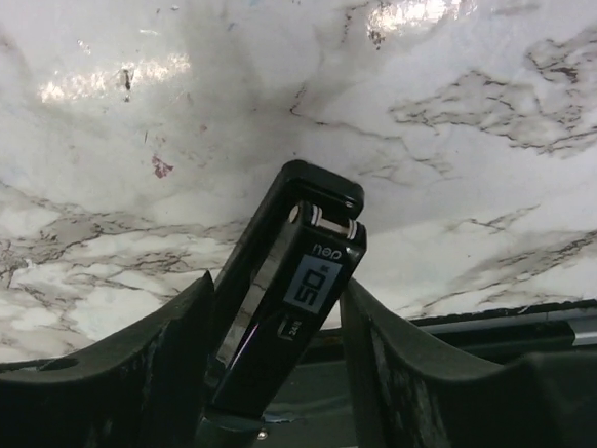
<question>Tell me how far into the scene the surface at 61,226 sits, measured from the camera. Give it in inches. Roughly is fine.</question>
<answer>Roughly 6in from the viewpoint.</answer>
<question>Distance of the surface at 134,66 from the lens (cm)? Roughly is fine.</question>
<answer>Roughly 12cm from the viewpoint.</answer>
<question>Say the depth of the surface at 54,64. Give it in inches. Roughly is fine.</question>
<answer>5in from the camera.</answer>
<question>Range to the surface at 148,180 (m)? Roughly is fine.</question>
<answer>Around 0.14m.</answer>
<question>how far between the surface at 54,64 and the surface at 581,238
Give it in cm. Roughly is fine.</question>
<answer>Around 20cm, point to point.</answer>
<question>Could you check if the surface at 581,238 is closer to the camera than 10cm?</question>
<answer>No.</answer>
